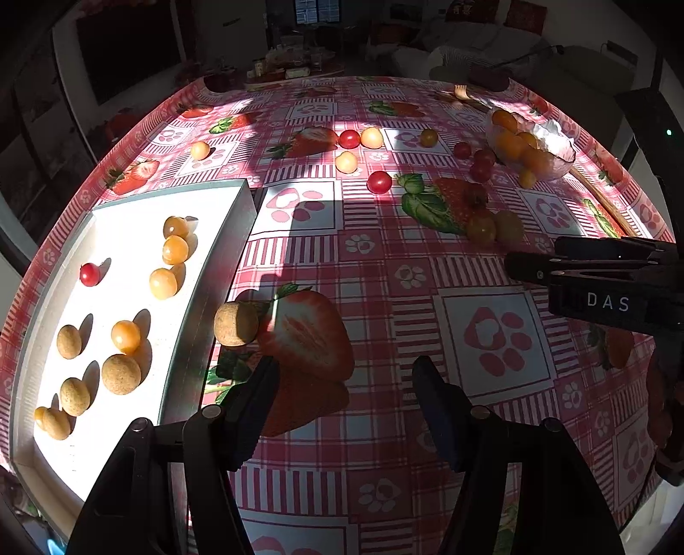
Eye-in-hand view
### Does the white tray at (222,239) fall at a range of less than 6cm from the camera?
no

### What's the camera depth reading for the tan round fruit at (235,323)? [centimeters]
12.2

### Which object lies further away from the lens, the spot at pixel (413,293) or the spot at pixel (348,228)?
spot at pixel (348,228)

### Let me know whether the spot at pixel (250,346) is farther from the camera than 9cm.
yes

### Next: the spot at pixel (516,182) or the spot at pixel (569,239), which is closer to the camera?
spot at pixel (569,239)

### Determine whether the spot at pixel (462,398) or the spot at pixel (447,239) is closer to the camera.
spot at pixel (462,398)

